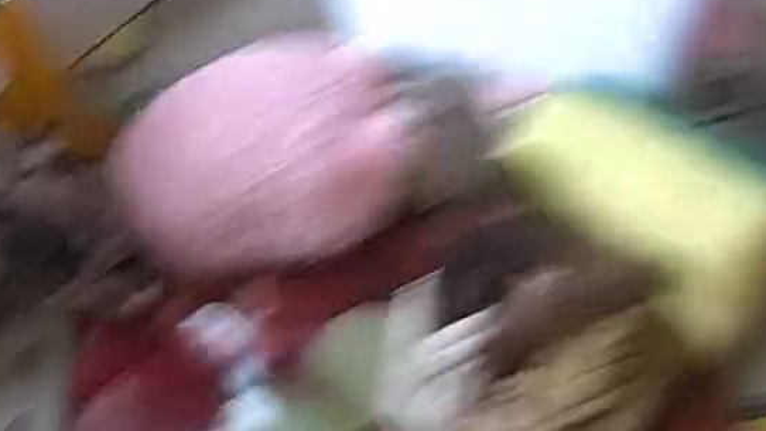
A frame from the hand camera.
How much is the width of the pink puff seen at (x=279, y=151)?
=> 6.8 centimetres
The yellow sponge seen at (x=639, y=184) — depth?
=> 15.5 centimetres
